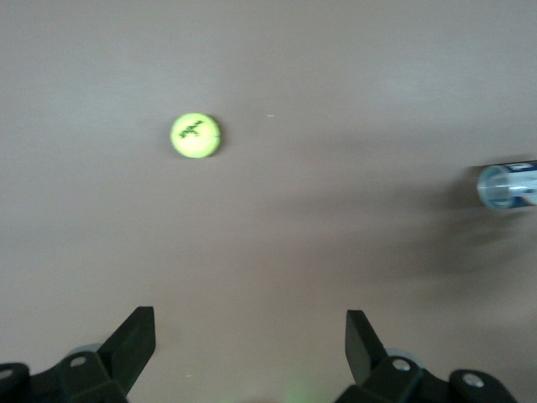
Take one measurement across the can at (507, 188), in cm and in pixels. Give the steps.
Physical size ≈ 7.4 cm
Opposite edges: (507, 164), (507, 208)
Size in the image = 208 − 164 = 44 px
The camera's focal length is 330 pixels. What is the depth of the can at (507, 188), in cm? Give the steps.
Depth = focal length × physical size / size in the image = 330 × 7.4 / 44 = 55.5 cm
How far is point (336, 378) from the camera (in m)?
0.673
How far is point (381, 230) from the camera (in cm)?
59.4
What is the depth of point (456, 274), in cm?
62.6
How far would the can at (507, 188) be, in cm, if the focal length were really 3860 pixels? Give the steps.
Depth = focal length × physical size / size in the image = 3860 × 7.4 / 44 = 649.2 cm
